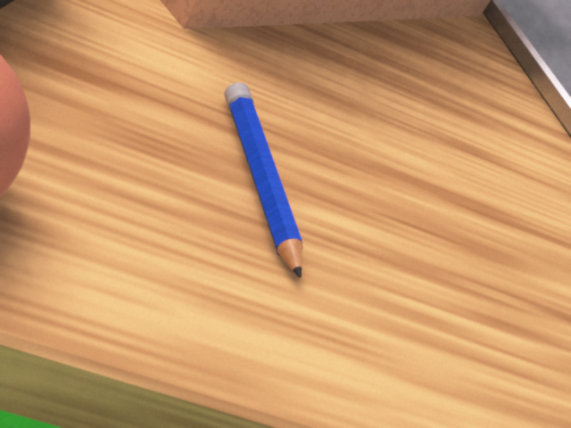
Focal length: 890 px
Between the spot at pixel (20,141) and the pencil at (265,176), which is at greater depth?
=> That's the pencil at (265,176).
Looking at this photo, what's the depth of the spot at pixel (515,34)?
=> 18.0 in.
Estimate depth: the spot at pixel (30,154).
=> I'd estimate 10.2 in.
I need to know if the spot at pixel (260,24) is closer than 8 in to the camera. Yes or no?
=> No.
From this vantage point, how far off is the spot at pixel (28,40)?
=> Roughly 11.7 in from the viewpoint.
